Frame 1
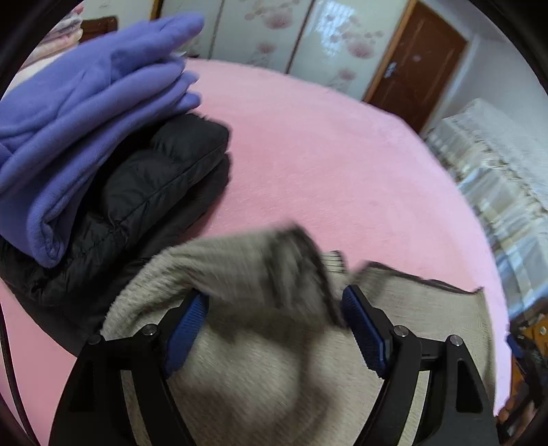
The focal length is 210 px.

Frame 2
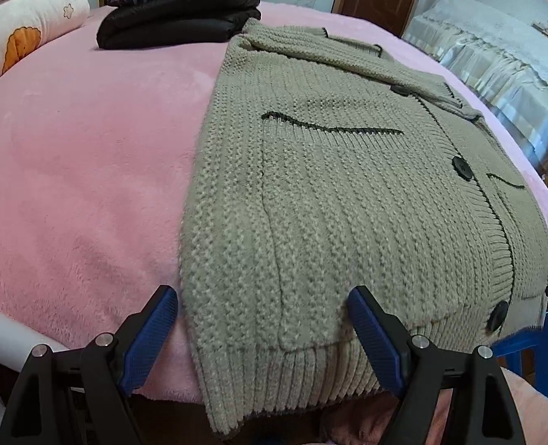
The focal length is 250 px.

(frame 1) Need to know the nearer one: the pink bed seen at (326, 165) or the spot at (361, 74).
The pink bed seen at (326, 165)

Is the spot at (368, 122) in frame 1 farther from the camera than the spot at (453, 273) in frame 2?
Yes

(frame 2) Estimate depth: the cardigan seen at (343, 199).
14.6 cm

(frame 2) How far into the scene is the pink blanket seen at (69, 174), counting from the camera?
12.8 cm

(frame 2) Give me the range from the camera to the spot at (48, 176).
12.3 cm

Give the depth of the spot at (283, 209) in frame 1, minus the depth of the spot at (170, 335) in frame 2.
15.5 cm

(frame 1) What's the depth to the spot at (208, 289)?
10.9 cm

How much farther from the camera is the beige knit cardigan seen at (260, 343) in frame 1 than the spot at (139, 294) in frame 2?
4.2 cm

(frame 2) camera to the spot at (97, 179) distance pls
13.2 cm

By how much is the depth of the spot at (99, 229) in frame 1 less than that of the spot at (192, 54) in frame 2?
18.3 cm

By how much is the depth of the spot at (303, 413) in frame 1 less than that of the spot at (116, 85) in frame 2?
8.6 cm

